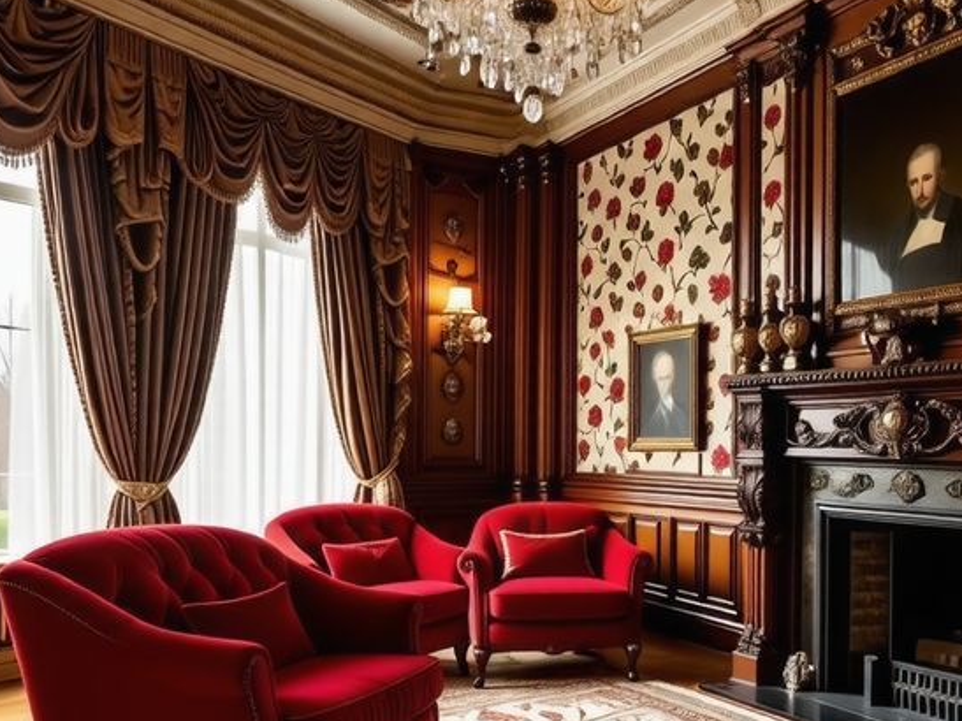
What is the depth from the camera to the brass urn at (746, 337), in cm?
426.6
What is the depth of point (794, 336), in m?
4.04
